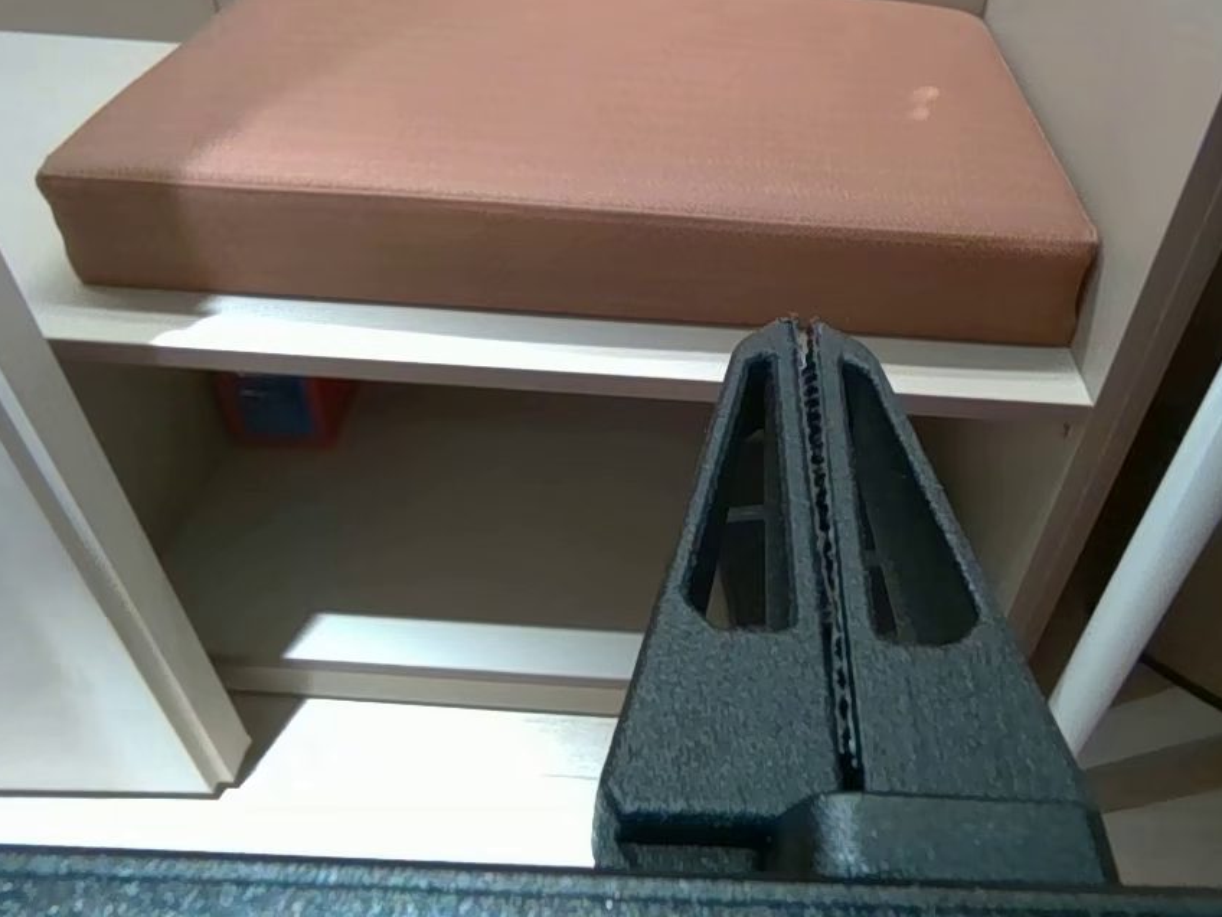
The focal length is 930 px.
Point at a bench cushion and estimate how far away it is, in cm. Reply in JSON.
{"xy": [427, 136], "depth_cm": 62.6}
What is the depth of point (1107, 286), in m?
0.592
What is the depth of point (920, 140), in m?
0.665
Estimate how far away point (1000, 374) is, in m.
0.623
